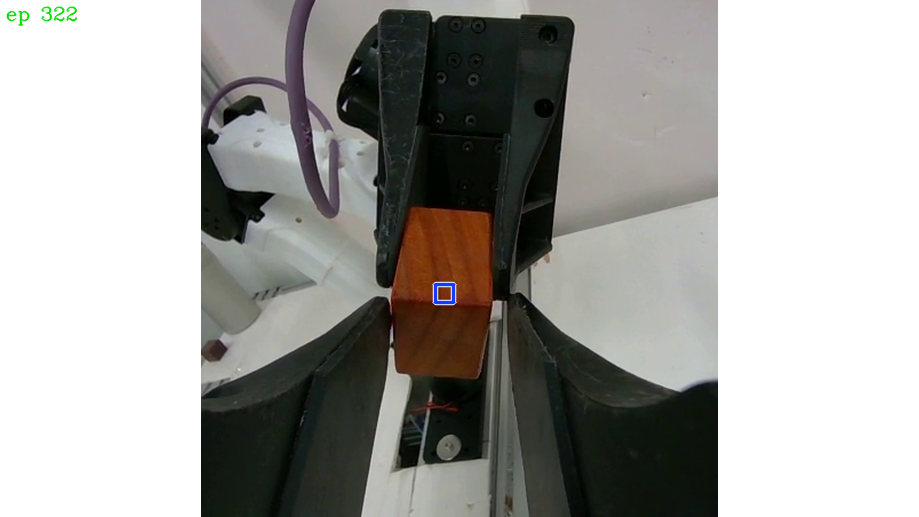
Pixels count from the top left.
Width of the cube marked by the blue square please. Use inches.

~1.2in

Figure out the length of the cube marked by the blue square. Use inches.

~2.3in

